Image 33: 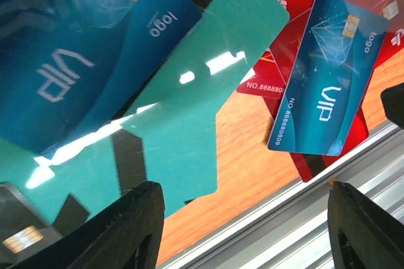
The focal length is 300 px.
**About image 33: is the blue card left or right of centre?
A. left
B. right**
B. right

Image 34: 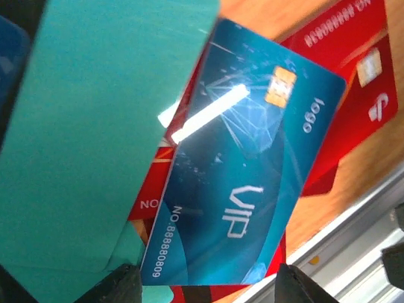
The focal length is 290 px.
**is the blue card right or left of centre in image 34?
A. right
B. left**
A. right

